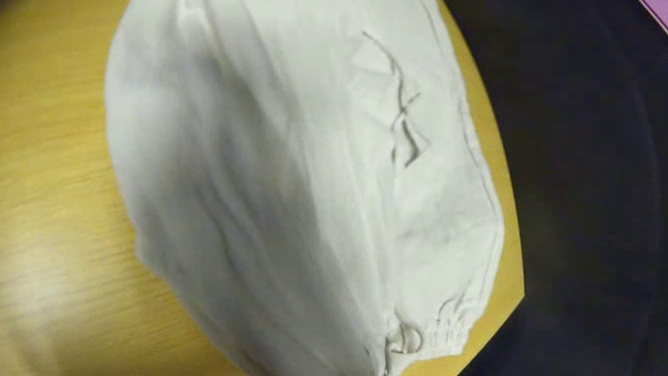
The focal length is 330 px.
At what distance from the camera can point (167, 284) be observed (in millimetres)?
129

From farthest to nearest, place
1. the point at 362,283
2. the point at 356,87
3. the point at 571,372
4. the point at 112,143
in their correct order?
the point at 571,372, the point at 356,87, the point at 362,283, the point at 112,143

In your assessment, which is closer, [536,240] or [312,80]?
[312,80]

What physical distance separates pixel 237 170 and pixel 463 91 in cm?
33.5

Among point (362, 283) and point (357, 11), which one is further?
point (357, 11)

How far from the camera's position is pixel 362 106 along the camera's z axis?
0.235 meters

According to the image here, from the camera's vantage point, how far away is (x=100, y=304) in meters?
0.106

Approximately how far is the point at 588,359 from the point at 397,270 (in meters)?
0.441

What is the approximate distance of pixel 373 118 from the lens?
9.51 inches

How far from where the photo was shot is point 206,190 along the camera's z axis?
13.8cm

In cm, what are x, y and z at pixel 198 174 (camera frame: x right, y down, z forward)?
(-6.2, -0.9, 13.8)

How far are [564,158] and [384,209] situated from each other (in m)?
0.328

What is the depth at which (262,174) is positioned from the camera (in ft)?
0.506

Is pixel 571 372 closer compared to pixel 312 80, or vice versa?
pixel 312 80

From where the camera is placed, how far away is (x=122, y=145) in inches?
4.84

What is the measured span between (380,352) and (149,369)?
0.138 m

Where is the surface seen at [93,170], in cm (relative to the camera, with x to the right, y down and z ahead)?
(-11.2, -1.7, 11.9)

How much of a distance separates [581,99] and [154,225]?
479 mm

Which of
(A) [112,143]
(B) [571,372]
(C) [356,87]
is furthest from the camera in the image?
(B) [571,372]

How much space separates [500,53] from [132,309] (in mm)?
549

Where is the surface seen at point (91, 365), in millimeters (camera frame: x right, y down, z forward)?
(-115, 82, 92)

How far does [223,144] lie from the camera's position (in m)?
0.148

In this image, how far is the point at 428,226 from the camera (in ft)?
0.773
